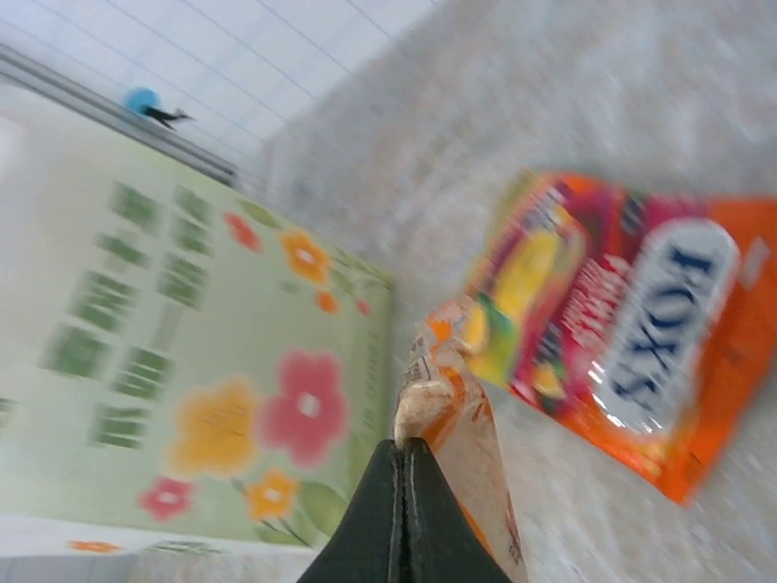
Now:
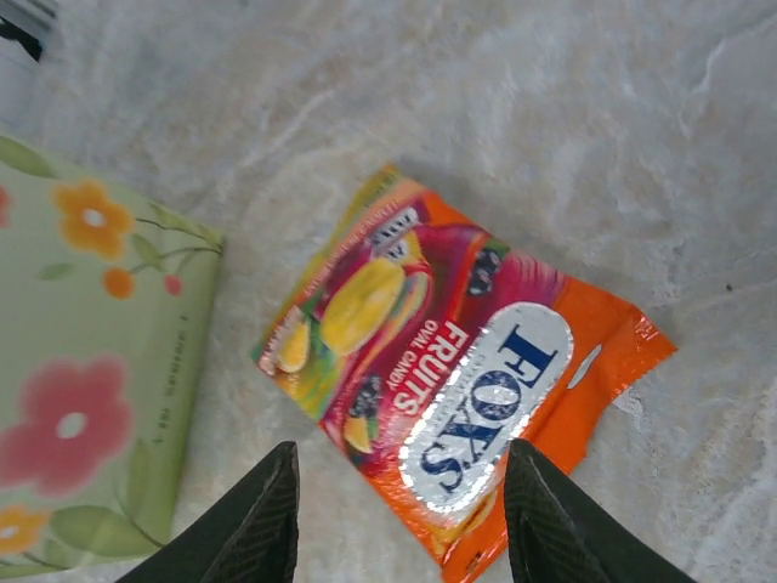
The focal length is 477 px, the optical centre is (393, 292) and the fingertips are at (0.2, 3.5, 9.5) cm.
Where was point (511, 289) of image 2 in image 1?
[660, 217]
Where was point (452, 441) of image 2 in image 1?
[638, 360]
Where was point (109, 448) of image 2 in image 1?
[334, 434]
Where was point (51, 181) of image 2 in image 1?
[277, 231]
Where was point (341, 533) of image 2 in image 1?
[548, 490]
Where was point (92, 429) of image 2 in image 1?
[322, 412]
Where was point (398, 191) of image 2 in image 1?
[537, 181]
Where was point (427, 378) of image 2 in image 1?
[600, 309]
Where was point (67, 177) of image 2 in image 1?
[286, 228]
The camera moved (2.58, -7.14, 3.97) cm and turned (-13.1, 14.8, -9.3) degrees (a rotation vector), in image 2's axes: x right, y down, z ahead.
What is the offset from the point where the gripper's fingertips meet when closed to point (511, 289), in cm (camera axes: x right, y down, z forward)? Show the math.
Match in image 1: (660, 217)
Lens distortion: small
Without the rotation = (660, 217) rotated by (13.1, -14.8, 9.3) degrees = (541, 147)
Disparity in y = 147 − 289 = -142 px
Pixels from centre = 147 − 292 = -145 px
Depth = (focal length × move down − pixels from centre × move ahead) ÷ disparity = (477 × (-7.14) − (-145) × 3.97) ÷ (-142) = (-3405.78 − (-575.65)) ÷ (-142) = -2830.13 ÷ (-142) = 19.9 cm
Right of the camera = (x − centre x) × depth ÷ focal length = (511 − 393) × 19.9 ÷ 477 = 4.9 cm
Down from the camera = (y − centre y) × depth ÷ focal length = (289 − 292) × 19.9 ÷ 477 = -0.1 cm
From the fingertips = (right, down, depth) − fingertips = (4.9, -0.1, 19.9) − (0.2, 3.5, 9.5) = (4.7, -3.6, 10.4) cm
Would the fingertips close on that exact spot? no
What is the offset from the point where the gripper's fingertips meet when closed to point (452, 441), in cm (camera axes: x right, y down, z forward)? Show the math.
Match in image 1: (638, 360)
Lens distortion: small
Without the rotation = (638, 360) rotated by (13.1, -14.8, 9.3) degrees = (492, 275)
Disparity in y = 275 − 441 = -166 px
Pixels from centre = 275 − 292 = -17 px
Depth = (focal length × move down − pixels from centre × move ahead) ÷ disparity = (477 × (-7.14) − (-17) × 3.97) ÷ (-166) = (-3405.78 − (-67.49)) ÷ (-166) = -3338.29 ÷ (-166) = 20.1 cm
Right of the camera = (x − centre x) × depth ÷ focal length = (452 − 393) × 20.1 ÷ 477 = 2.5 cm
Down from the camera = (y − centre y) × depth ÷ focal length = (441 − 292) × 20.1 ÷ 477 = 6.3 cm
From the fingertips = (right, down, depth) − fingertips = (2.5, 6.3, 20.1) − (0.2, 3.5, 9.5) = (2.3, 2.8, 10.6) cm
Would the fingertips close on that exact spot? no
